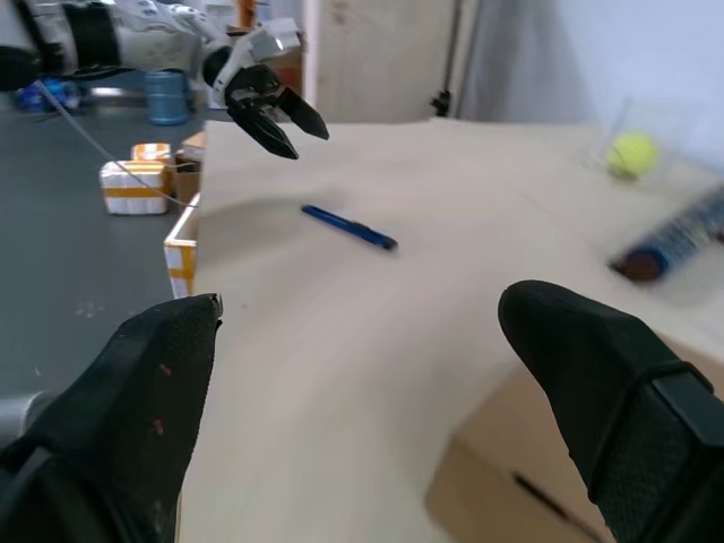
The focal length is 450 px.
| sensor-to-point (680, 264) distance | 0.390 m |
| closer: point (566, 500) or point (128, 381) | Point (128, 381) |
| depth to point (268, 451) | 0.230 m |
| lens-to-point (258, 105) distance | 0.436 m |
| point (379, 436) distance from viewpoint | 0.242 m |
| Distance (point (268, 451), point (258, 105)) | 0.331 m |
